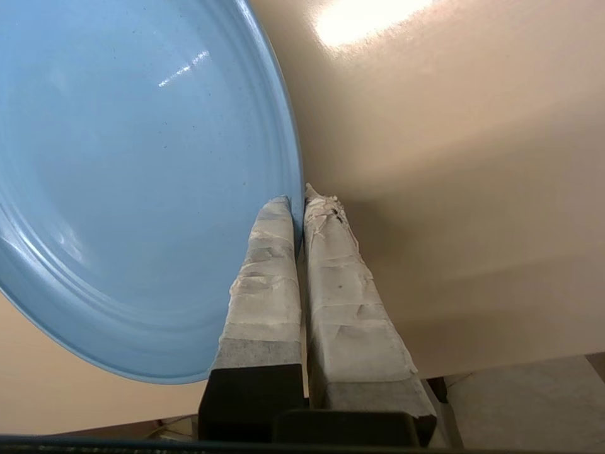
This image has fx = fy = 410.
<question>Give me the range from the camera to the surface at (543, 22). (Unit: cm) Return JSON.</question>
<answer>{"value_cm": 14.4}</answer>
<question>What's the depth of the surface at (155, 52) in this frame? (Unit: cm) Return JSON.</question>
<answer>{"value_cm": 14.4}</answer>
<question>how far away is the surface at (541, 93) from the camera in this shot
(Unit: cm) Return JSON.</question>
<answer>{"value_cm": 15.0}</answer>
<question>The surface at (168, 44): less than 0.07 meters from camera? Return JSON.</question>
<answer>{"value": false}</answer>
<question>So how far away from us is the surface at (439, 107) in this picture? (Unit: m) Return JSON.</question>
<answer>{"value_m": 0.158}</answer>
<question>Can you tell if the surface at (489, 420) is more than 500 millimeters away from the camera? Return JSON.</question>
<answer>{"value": true}</answer>
